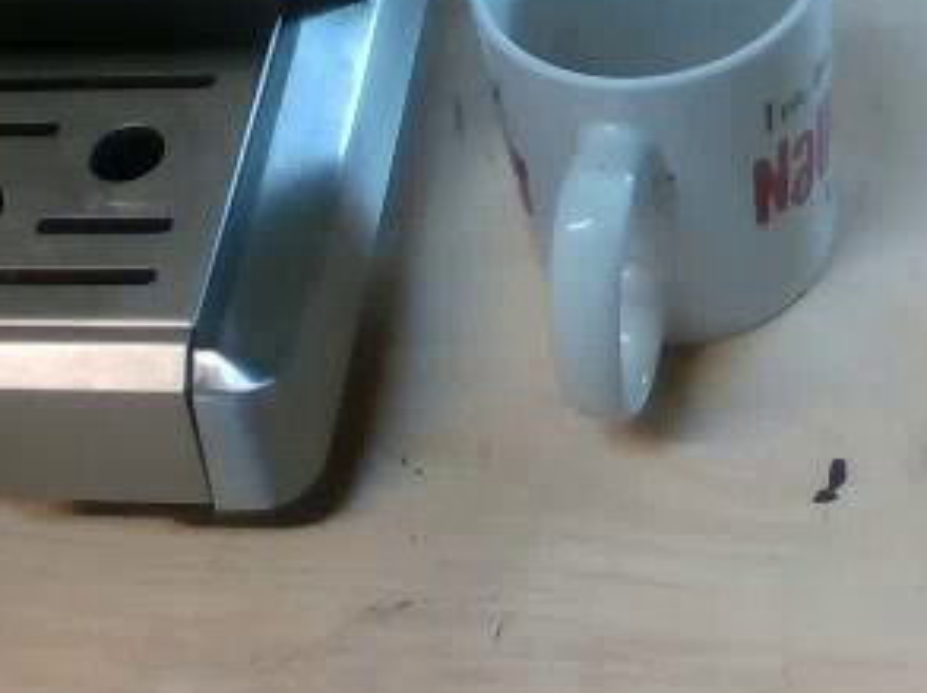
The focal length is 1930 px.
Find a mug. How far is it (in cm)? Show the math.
Location: (659, 128)
Opposite edges: (509, 161), (832, 81)
Size in pixels = √((832 − 509)² + (161 − 81)²) = 333 px
Physical size ≈ 7.7 cm
Distance = focal length × physical size / size in pixels = 1930 × 7.7 / 333 = 44.6 cm
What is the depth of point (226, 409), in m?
0.44
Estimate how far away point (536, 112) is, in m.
0.43
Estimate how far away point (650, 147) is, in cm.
42.6
